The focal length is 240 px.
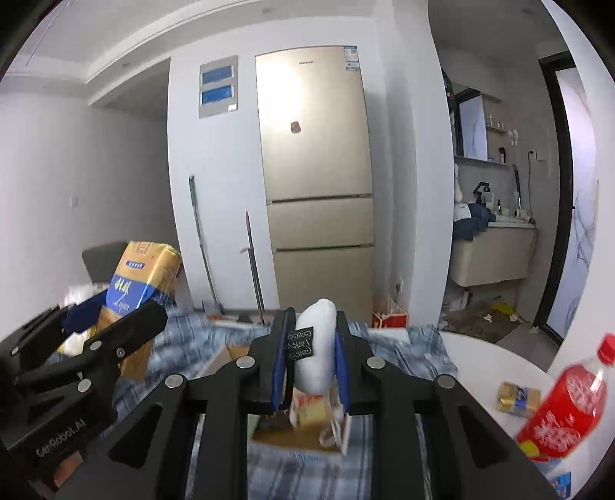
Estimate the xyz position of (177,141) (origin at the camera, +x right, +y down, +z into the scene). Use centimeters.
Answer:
(-102.2, -91.0, 150.5)

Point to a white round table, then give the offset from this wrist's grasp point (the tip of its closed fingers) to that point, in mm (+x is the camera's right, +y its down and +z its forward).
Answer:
(481, 365), offset (329, 170, 192)

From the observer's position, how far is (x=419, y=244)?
1204 mm

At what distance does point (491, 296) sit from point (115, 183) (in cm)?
428.3

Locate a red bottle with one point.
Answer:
[565, 400]

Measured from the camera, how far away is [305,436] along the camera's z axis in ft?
0.841

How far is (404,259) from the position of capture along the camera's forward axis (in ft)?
4.624

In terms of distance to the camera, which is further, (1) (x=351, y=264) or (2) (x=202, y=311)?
(2) (x=202, y=311)

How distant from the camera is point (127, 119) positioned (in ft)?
6.763

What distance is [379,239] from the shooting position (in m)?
1.679

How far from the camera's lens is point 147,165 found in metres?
2.596

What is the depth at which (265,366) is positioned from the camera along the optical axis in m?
0.077

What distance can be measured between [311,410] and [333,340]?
0.785 feet

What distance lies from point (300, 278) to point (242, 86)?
1425 millimetres

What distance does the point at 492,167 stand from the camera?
1.356 meters

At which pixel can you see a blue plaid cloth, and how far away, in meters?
(404, 346), 0.377 meters

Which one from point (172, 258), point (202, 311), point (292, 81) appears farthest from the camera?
point (202, 311)

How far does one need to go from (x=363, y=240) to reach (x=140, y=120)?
11.132ft

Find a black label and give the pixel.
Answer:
[300, 344]

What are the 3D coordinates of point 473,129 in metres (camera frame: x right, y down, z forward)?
(1.355, -1.038, 1.350)

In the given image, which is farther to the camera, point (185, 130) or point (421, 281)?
point (185, 130)

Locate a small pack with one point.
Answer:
[517, 398]
